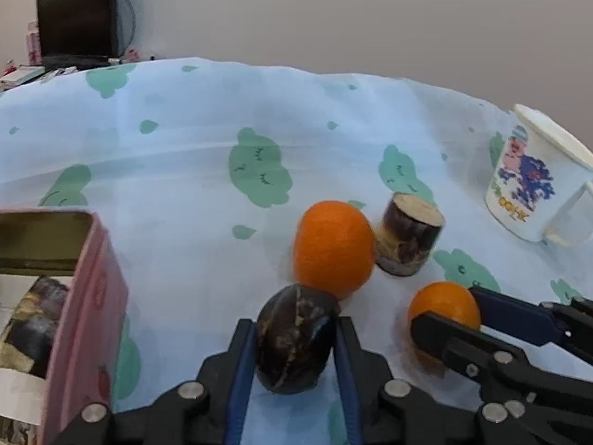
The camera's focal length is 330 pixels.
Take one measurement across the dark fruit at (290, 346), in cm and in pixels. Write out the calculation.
Actual span ≈ 4.1 cm
Edge pixels: (276, 393), (309, 287)
Span in pixels = sqrt((309 - 276)^2 + (393 - 287)^2) = 111 px
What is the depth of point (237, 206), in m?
0.203
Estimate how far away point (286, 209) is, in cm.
21.0
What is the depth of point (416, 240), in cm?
16.6
